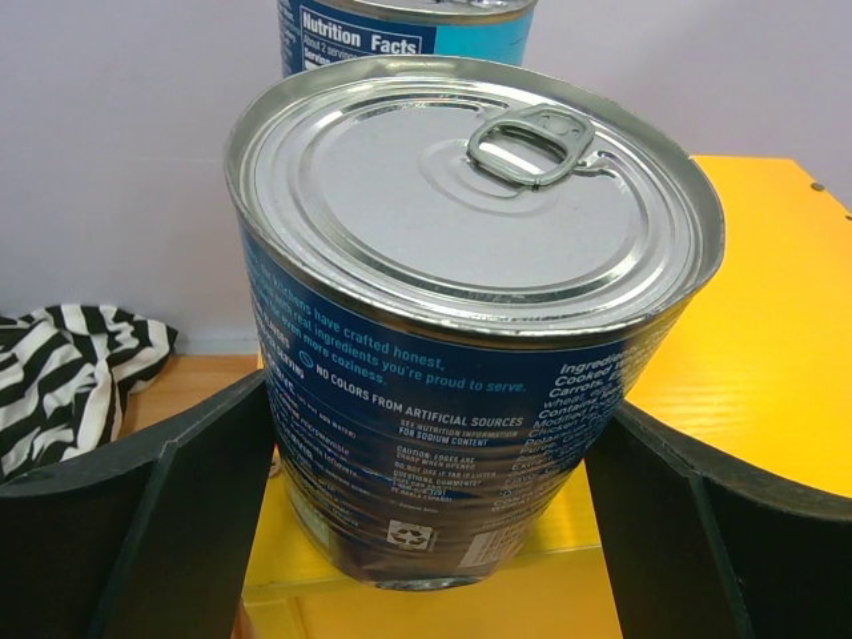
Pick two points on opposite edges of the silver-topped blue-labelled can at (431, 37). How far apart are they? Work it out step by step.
Physical size ≈ 7.6 cm
Edges: (281, 37), (526, 37)
Size in pixels = 526 - 281 = 245 px
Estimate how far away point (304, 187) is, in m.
0.08
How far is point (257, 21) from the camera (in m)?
0.39
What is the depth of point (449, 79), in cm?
10.9
